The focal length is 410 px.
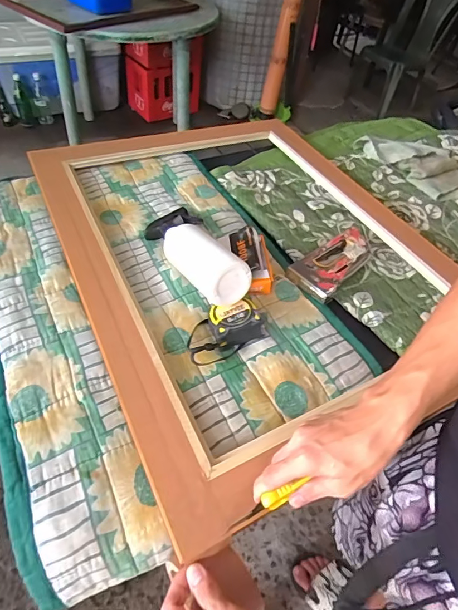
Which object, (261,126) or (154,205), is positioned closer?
(154,205)

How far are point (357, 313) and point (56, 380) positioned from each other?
1.418ft

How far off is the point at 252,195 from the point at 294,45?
2156 millimetres

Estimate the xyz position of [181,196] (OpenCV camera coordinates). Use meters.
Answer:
(-0.090, -0.209, 0.769)

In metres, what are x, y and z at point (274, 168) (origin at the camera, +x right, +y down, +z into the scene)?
(0.101, -0.302, 0.881)

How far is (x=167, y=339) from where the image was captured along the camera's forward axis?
55.5cm

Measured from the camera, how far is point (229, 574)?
0.407m

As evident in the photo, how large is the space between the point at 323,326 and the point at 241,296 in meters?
0.133

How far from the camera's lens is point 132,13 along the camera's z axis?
1699 mm

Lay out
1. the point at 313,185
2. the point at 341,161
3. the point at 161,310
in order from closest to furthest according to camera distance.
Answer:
the point at 161,310, the point at 313,185, the point at 341,161

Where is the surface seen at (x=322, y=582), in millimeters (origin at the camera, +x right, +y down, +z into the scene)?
(219, 643, 1022)

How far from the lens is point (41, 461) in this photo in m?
0.442

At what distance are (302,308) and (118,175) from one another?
0.457m

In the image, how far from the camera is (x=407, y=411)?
1.224 feet

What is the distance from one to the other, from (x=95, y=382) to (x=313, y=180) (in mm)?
601

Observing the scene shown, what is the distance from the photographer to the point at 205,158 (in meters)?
0.932

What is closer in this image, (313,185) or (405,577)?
(405,577)

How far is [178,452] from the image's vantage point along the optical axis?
1.472ft

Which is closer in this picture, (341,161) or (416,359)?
(416,359)

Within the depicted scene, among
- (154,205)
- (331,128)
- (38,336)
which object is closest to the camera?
(38,336)

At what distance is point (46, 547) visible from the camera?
1.320 feet

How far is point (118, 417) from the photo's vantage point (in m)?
0.483

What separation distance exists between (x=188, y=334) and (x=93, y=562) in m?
0.264
